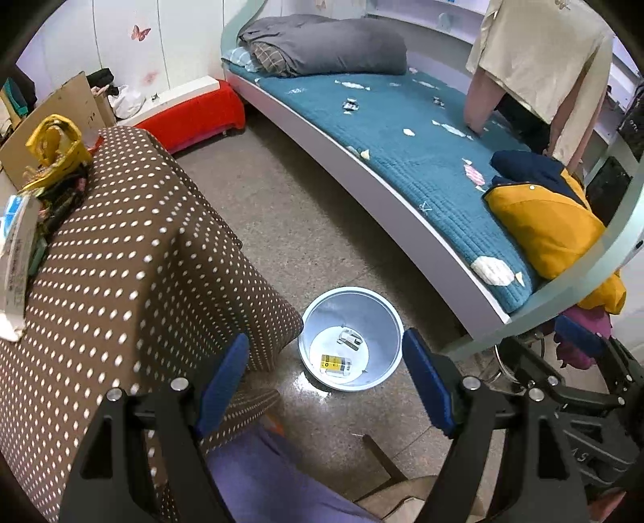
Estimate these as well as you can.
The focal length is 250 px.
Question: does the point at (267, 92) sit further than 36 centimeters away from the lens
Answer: Yes.

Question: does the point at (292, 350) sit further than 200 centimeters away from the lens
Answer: No.

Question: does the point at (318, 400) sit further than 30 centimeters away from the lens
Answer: Yes.

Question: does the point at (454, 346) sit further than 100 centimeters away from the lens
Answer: No.

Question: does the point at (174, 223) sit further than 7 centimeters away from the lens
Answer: Yes.

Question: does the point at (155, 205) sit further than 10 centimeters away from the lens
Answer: Yes.

